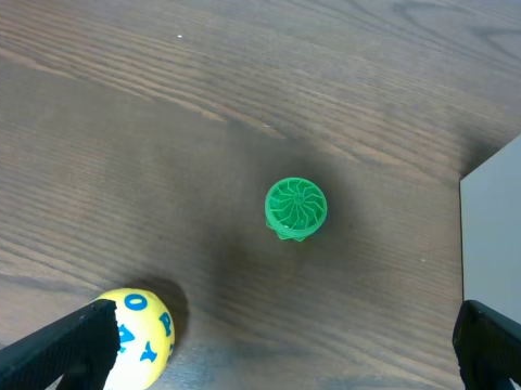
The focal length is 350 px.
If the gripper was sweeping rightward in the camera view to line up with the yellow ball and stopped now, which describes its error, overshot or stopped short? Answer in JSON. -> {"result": "overshot"}
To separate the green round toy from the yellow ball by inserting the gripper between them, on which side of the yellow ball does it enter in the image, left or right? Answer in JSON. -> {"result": "right"}
